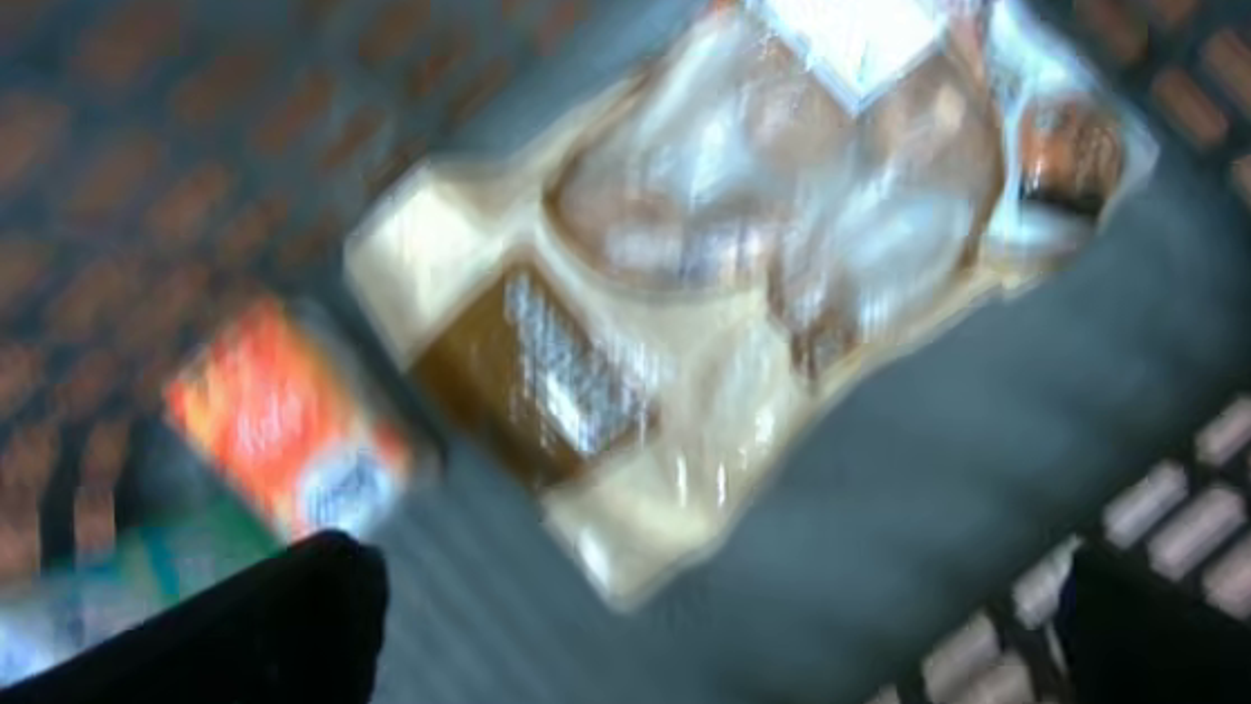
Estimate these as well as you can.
Is the packet seen at (272, 406) too wide to fit in a gripper that opens to 3 centimetres?
Answer:
yes
Picture the camera frozen in place: which way must the packet seen at (272, 406) move to reach the horizontal centre of the image?
Answer:
right
